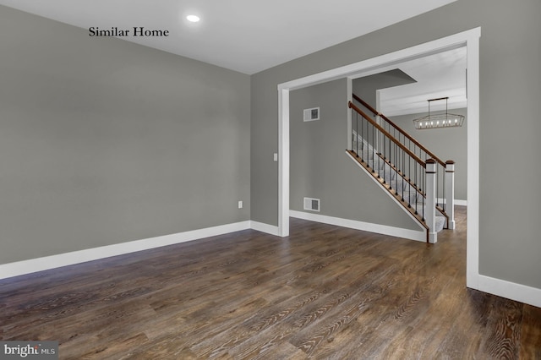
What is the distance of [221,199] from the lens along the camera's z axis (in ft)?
14.8

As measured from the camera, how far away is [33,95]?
113 inches

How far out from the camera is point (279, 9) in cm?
278

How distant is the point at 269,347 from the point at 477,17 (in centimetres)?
310

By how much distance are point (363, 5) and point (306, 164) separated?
3.38 meters

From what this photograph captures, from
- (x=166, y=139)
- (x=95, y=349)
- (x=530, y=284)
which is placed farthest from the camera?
(x=166, y=139)

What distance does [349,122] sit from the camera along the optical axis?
516cm

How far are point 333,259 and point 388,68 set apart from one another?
7.76ft

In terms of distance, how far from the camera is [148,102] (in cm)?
367

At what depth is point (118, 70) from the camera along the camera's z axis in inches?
135

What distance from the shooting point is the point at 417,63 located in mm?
4422

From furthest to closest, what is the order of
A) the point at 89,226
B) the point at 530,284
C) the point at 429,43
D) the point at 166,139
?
the point at 166,139, the point at 89,226, the point at 429,43, the point at 530,284

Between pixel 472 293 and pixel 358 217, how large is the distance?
250cm

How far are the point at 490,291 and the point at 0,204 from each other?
450cm

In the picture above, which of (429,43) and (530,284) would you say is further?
(429,43)

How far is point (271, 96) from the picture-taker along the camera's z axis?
449cm

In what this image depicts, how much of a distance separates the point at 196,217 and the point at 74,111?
1993 millimetres

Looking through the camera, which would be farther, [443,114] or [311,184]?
[443,114]

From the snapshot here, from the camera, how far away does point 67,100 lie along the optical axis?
306cm

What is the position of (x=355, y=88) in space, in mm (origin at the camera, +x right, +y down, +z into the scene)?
(1967, -2123, 6621)

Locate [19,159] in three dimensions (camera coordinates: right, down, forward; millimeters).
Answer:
(-2454, -202, 2791)

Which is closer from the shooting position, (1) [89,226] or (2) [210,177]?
(1) [89,226]

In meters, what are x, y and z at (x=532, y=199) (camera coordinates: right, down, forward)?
(2.06, 0.16, 2.24)
